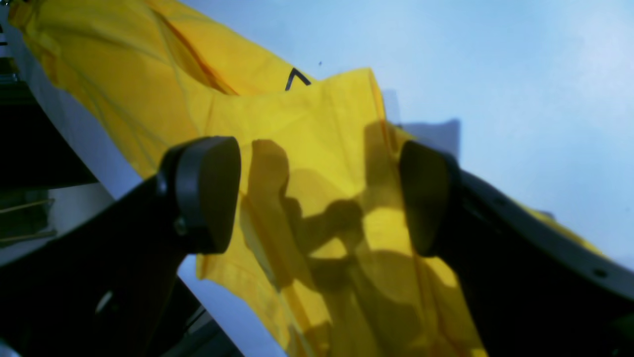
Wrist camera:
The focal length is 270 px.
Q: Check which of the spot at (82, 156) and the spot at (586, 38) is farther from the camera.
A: the spot at (82, 156)
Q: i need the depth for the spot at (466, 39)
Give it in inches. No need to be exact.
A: 4 inches
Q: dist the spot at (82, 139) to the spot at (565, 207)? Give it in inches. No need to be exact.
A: 18 inches
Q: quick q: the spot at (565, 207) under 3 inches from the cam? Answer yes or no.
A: no
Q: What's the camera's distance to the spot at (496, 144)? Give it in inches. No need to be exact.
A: 5 inches
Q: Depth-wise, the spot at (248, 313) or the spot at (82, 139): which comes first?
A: the spot at (248, 313)
